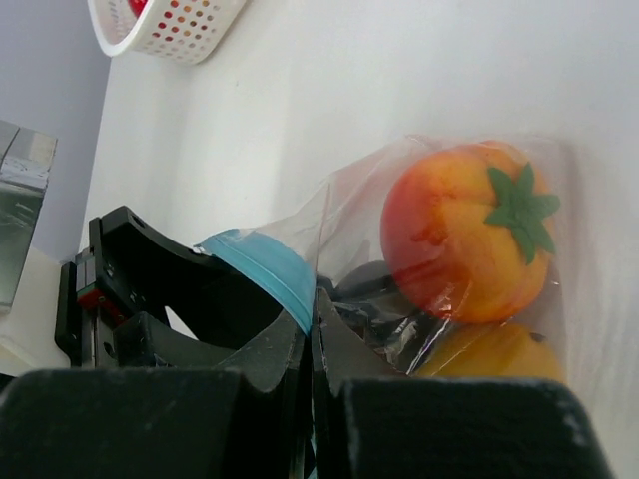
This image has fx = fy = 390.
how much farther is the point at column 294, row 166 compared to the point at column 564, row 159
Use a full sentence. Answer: Compared with the point at column 564, row 159, the point at column 294, row 166 is farther from the lens by 0.125 meters.
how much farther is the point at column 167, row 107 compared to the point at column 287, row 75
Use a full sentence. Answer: Compared with the point at column 287, row 75, the point at column 167, row 107 is farther from the lens by 0.138 meters.
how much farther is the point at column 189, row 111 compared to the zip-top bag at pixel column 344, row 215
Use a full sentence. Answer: Compared with the zip-top bag at pixel column 344, row 215, the point at column 189, row 111 is farther from the lens by 0.169 meters.
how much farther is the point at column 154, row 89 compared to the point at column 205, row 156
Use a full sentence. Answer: Compared with the point at column 205, row 156, the point at column 154, row 89 is farther from the lens by 0.093 meters.
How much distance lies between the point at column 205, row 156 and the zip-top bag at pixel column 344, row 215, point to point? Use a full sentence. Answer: The vector from the point at column 205, row 156 to the zip-top bag at pixel column 344, row 215 has a length of 0.207 meters.
